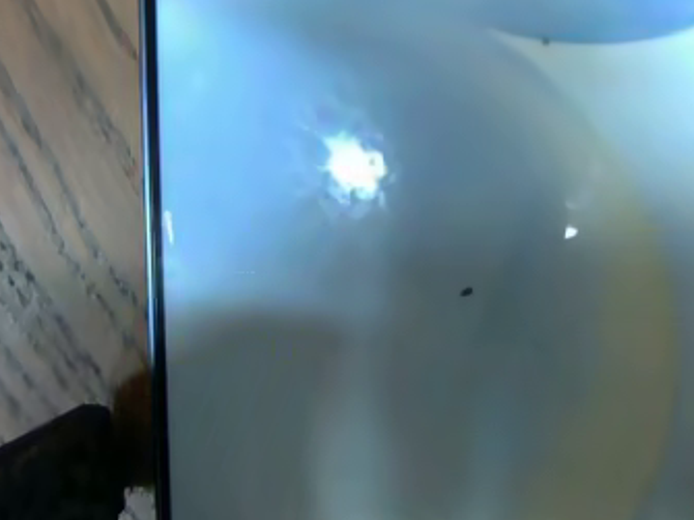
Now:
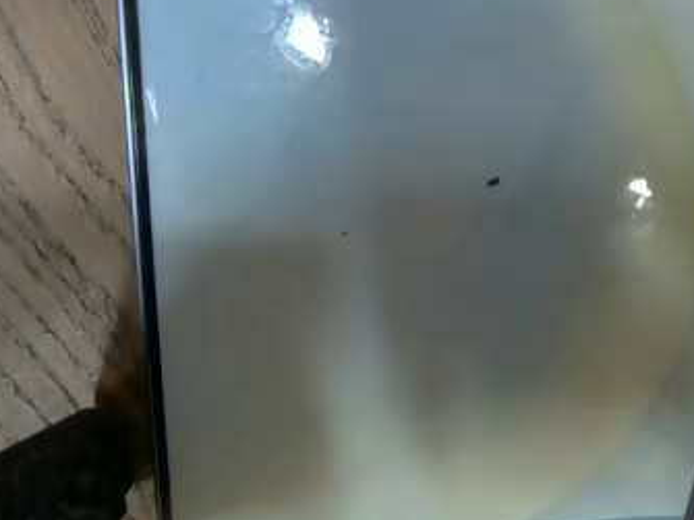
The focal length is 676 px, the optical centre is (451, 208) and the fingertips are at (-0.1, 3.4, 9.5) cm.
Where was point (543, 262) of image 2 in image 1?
[521, 360]
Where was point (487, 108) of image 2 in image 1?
[460, 220]
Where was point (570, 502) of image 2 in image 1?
out of view
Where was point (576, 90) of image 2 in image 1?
[540, 203]
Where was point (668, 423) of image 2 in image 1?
out of view
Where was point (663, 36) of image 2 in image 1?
[613, 152]
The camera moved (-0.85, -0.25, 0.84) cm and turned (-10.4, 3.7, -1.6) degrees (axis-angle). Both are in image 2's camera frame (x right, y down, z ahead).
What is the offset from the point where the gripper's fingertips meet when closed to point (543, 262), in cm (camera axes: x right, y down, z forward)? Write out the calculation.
In image 1: (521, 360)
Lens distortion: small
Without the rotation = (521, 360) rotated by (10.4, -3.7, 1.6) degrees = (473, 236)
Disparity in x = 473 - 543 = -70 px
Pixels from centre = 473 - 451 = 22 px
Depth = (focal length · move right - pixels from centre · move ahead) / disparity = (676 · (-0.85) - 22 · 0.84) / (-70) = (-574.6 - 18.48) / (-70) = -593.08 / (-70) = 8.5 cm
Right of the camera = (x - centre x) · depth / focal length = (543 - 451) · 8.5 / 676 = 1.2 cm
Down from the camera = (y - centre y) · depth / focal length = (262 - 208) · 8.5 / 676 = 0.7 cm
Offset = (right, down, depth) - fingertips = (1.2, 0.7, 8.5) - (-0.1, 3.4, 9.5) = (1.3, -2.7, -1.0) cm
Between the fingers? no
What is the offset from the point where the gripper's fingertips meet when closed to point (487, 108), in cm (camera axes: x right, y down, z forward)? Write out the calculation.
In image 1: (460, 220)
Lens distortion: small
Without the rotation = (460, 220) rotated by (10.4, -3.7, 1.6) degrees = (417, 96)
Disparity in x = 417 - 487 = -70 px
Pixels from centre = 417 - 451 = -34 px
Depth = (focal length · move right - pixels from centre · move ahead) / disparity = (676 · (-0.85) - (-34) · 0.84) / (-70) = (-574.6 - (-28.56)) / (-70) = -546.04 / (-70) = 7.8 cm
Right of the camera = (x - centre x) · depth / focal length = (487 - 451) · 7.8 / 676 = 0.4 cm
Down from the camera = (y - centre y) · depth / focal length = (108 - 208) · 7.8 / 676 = -1.2 cm
Offset = (right, down, depth) - fingertips = (0.4, -1.2, 7.8) - (-0.1, 3.4, 9.5) = (0.5, -4.6, -1.7) cm
Between the fingers? no
